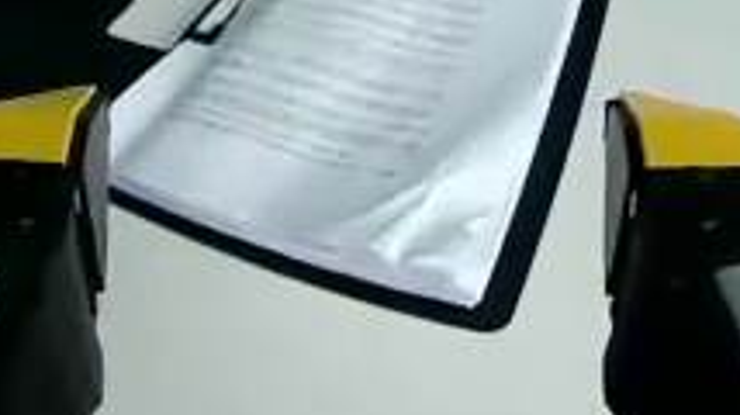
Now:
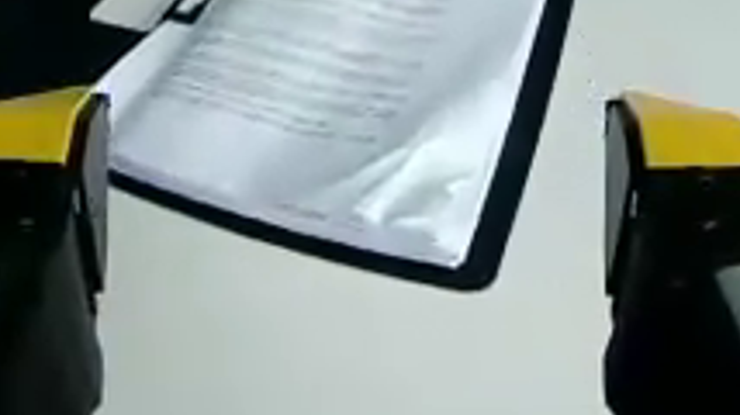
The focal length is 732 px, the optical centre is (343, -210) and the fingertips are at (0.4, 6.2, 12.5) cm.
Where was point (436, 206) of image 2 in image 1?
[455, 245]
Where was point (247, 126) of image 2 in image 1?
[264, 153]
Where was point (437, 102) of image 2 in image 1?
[459, 134]
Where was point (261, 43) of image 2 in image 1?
[280, 67]
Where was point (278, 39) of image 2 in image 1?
[298, 64]
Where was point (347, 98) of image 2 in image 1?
[367, 128]
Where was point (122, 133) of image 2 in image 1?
[136, 155]
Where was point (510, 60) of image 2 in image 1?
[534, 93]
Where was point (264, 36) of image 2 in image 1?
[284, 60]
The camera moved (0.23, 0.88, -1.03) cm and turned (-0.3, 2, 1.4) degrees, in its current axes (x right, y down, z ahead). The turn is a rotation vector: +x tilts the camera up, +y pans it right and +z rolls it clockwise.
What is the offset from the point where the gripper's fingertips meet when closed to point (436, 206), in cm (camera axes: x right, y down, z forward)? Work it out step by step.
Match in image 1: (455, 245)
Lens distortion: too large to triangulate
Depth by eye: about 25.9 cm
Right of the camera: about 3.7 cm
Down from the camera: about 16.7 cm
From the fingertips = (right, down, depth) - fingertips = (3.7, 16.7, 25.9) - (0.4, 6.2, 12.5) = (3.3, 10.5, 13.4) cm
If I closed now, would that point be between the fingertips? no
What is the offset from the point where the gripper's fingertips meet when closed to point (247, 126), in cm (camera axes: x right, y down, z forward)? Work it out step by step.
Match in image 1: (264, 153)
Lens distortion: too large to triangulate
Depth by eye: about 31.9 cm
Right of the camera: about -4.5 cm
Down from the camera: about 15.9 cm
From the fingertips = (right, down, depth) - fingertips = (-4.5, 15.9, 31.9) - (0.4, 6.2, 12.5) = (-4.9, 9.7, 19.4) cm
If I closed now, would that point be between the fingertips? no
